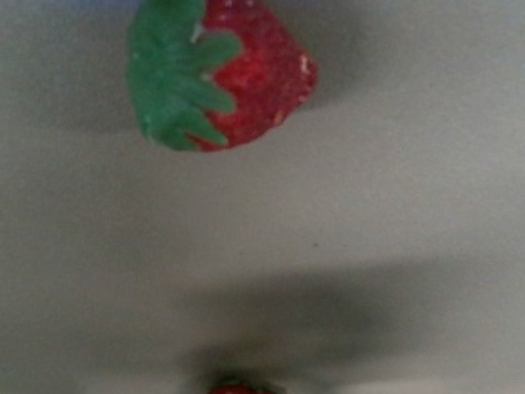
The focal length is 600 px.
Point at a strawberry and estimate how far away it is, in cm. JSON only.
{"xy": [220, 73], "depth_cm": 10.0}
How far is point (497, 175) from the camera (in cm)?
13.9
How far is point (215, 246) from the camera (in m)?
0.153
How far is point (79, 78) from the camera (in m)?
0.127
